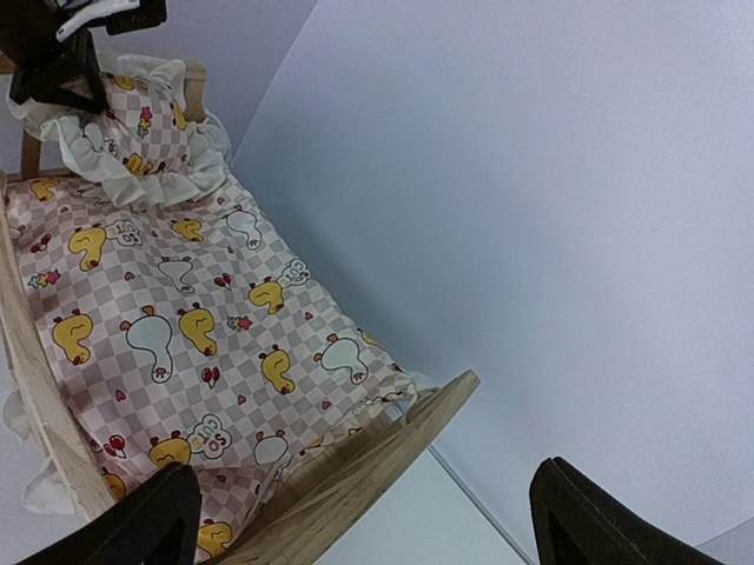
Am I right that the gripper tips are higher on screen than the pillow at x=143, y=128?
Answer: No.
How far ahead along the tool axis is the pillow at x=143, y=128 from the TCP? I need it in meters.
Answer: Still 0.35 meters.
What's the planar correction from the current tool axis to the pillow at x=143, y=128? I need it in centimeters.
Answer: Move 24 centimeters to the left and 7 centimeters up.
